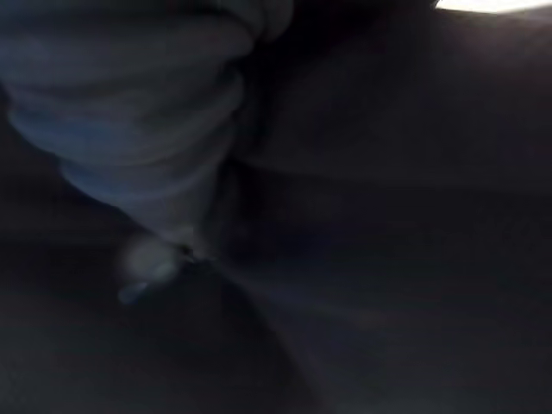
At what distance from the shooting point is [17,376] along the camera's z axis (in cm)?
9.9

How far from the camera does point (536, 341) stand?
4.00 inches
